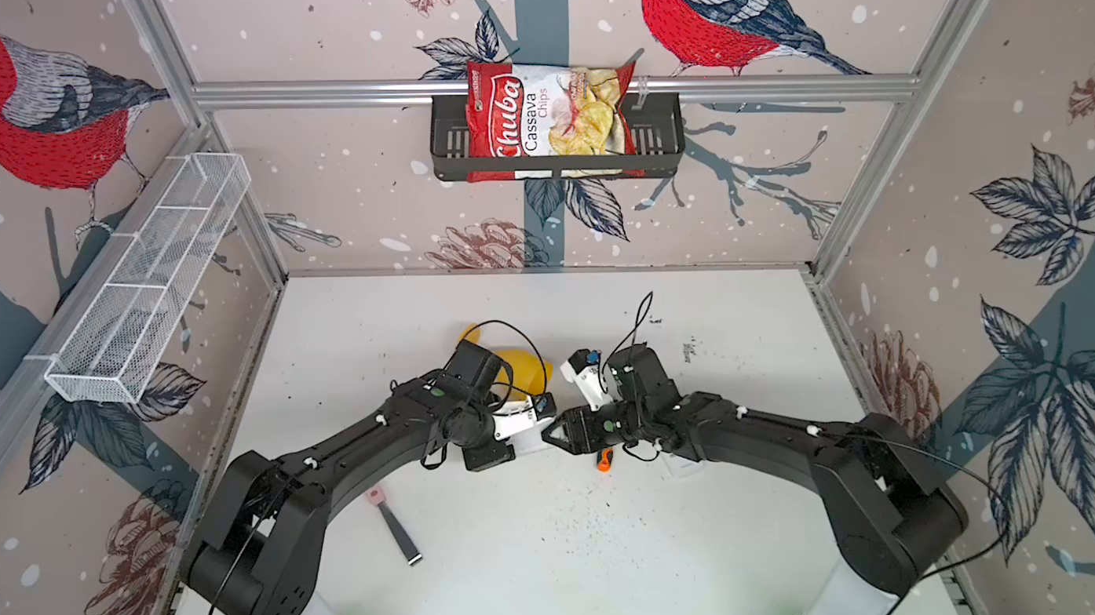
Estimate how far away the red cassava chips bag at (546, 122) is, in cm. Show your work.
Endpoints: (466, 122), (625, 122)
Physical size ~ 24.8 cm
Apparent size = 625 - 466 = 159 px
Focal length ~ 570 px
Depth = focal length * physical size / apparent size = 570 * 24.8 / 159 = 88.9 cm
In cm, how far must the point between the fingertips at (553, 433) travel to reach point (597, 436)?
10.3
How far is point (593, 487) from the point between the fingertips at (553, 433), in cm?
11.6
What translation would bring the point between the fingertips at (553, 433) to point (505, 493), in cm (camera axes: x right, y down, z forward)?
-7.7, 10.0, 1.5
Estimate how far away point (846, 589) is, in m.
0.563
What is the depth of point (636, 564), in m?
0.847
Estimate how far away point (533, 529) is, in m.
0.881
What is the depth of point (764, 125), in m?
1.030
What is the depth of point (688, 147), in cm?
106.8
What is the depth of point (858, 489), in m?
0.477
